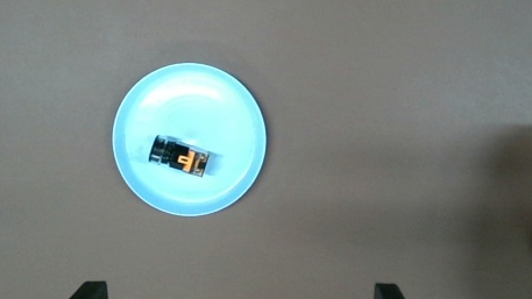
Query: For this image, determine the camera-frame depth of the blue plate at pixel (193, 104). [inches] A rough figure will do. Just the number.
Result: 22
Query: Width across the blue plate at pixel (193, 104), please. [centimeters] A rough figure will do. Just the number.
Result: 19
